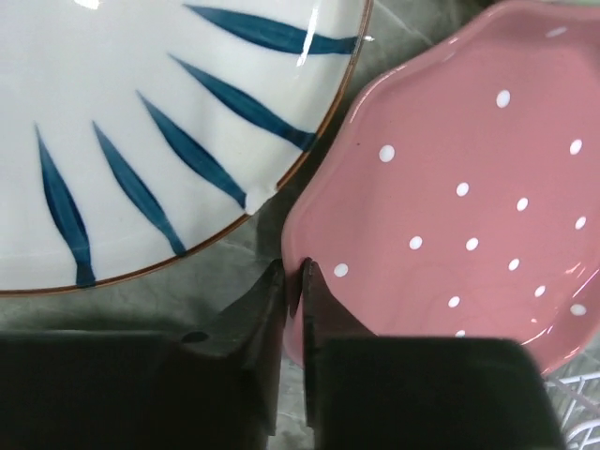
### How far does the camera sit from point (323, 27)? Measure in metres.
approx. 0.113 metres

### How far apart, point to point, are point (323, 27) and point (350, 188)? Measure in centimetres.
approx. 5.9 centimetres

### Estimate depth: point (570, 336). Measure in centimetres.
approx. 20.8 centimetres

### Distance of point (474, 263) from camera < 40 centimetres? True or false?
true

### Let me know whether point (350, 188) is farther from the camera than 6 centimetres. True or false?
true

